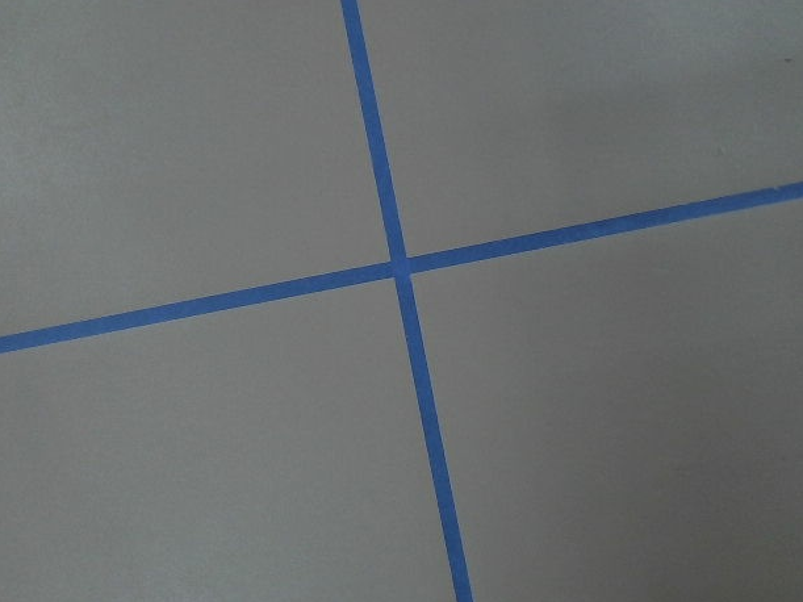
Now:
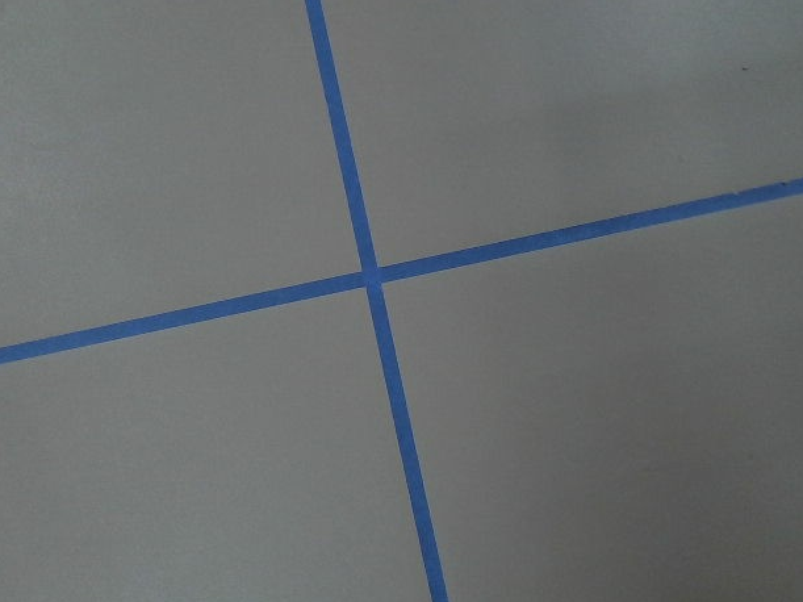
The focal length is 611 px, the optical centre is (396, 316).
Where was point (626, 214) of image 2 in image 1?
[663, 208]
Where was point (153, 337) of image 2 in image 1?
[177, 324]
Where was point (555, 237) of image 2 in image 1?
[589, 229]
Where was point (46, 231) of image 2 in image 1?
[70, 215]
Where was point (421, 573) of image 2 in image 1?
[445, 569]
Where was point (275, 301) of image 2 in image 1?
[301, 290]
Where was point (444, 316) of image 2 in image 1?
[474, 308]
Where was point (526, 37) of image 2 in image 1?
[564, 23]
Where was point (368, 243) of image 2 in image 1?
[398, 233]
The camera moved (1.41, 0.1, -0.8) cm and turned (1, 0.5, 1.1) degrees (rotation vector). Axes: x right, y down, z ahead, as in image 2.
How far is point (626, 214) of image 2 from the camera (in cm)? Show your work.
Same point in image 1: (663, 208)
Lens distortion: small
Without the rotation = (663, 208) rotated by (-1, -0.5, -1.1) degrees = (654, 214)
Parallax in x = 654 - 626 = 28 px
Pixels from centre = 654 - 396 = 258 px
Depth = (focal length · move right - pixels from centre · move ahead) / parallax = (611 · 1.41 - 258 · (-0.8)) / 28 = (861.51 - (-206.4)) / 28 = 1067.91 / 28 = 38.1 cm
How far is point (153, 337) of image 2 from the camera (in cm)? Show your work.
Same point in image 1: (177, 324)
Lens distortion: small
Without the rotation = (177, 324) rotated by (-1, -0.5, -1.1) degrees = (171, 339)
Parallax in x = 171 - 153 = 18 px
Pixels from centre = 171 - 396 = -225 px
Depth = (focal length · move right - pixels from centre · move ahead) / parallax = (611 · 1.41 - (-225) · (-0.8)) / 18 = (861.51 - 180) / 18 = 681.51 / 18 = 37.9 cm
